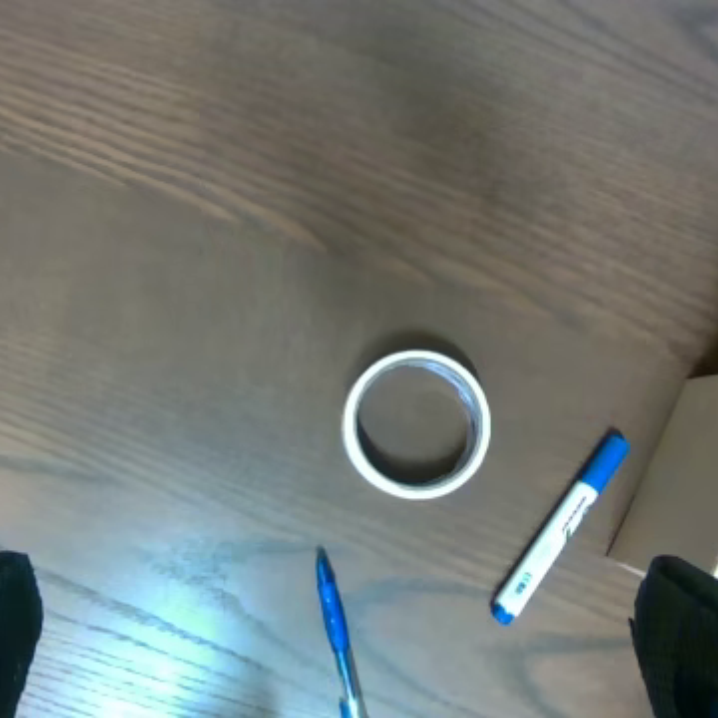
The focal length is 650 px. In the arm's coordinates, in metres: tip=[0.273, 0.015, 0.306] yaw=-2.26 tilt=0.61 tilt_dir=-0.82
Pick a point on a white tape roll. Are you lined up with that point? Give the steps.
White tape roll: at (421, 359)
Where the gripper would land if it went straight down: (283, 485)
Gap right in the image ≈ 0.085 m
Gap up in the image ≈ 0.081 m
Image right, in the arm's axes = (cos(yaw), sin(yaw)) = (cos(-2.26), sin(-2.26)) = (-0.636, -0.772)
Image up, in the arm's axes = (-sin(yaw), cos(yaw)) = (0.772, -0.636)
Move = gap right × image right + gap up × image up = 0.085 × (-0.636, -0.772) + 0.081 × (0.772, -0.636) = (0.008, -0.117) m
Target = tip + move = (0.273, 0.015) + (0.008, -0.117) = (0.281, -0.102) m
Length of the move = √(0.008² + (-0.117)²) = 0.117 m
Lined up (within 0.02 m)? 0.117 ≥ 0.02, so no
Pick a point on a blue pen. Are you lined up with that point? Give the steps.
Blue pen: at (533, 567)
Where the gripper would land if it went straight down: (283, 485)
Gap right in the image ≈ 0.156 m
Gap up in the image ≈ -0.048 m
Image right, in the arm's axes = (cos(yaw), sin(yaw)) = (cos(-2.26), sin(-2.26)) = (-0.636, -0.772)
Image up, in the arm's axes = (-sin(yaw), cos(yaw)) = (0.772, -0.636)
Move = gap right × image right + gap up × image up = 0.156 × (-0.636, -0.772) + (-0.048) × (0.772, -0.636) = (-0.136, -0.090) m
Target = tip + move = (0.273, 0.015) + (-0.136, -0.090) = (0.137, -0.075) m
Length of the move = √((-0.136)² + (-0.090)²) = 0.163 m
Lined up (within 0.02 m)? 0.163 ≥ 0.02, so no
